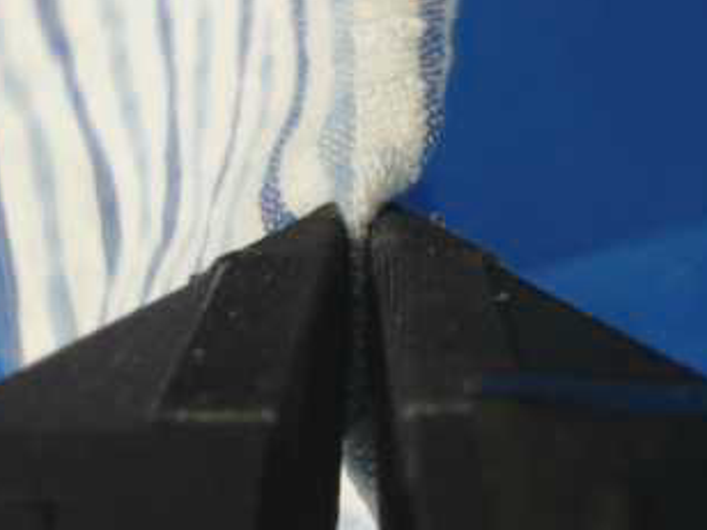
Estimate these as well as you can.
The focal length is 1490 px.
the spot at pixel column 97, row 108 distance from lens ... 30 cm.
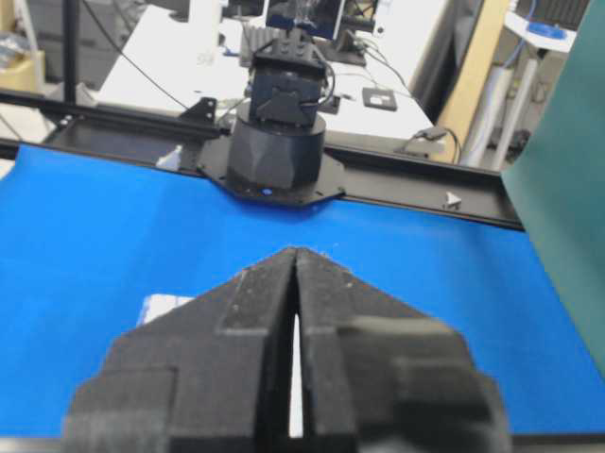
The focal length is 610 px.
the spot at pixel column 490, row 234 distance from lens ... 85 cm.
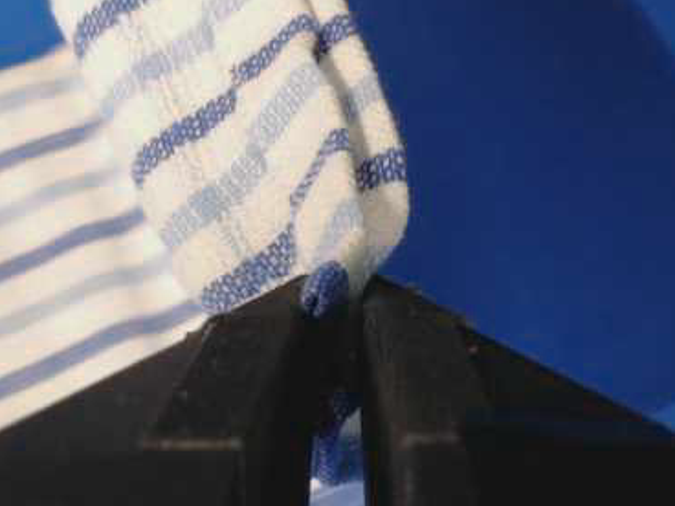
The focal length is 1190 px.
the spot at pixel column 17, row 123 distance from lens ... 29 cm.
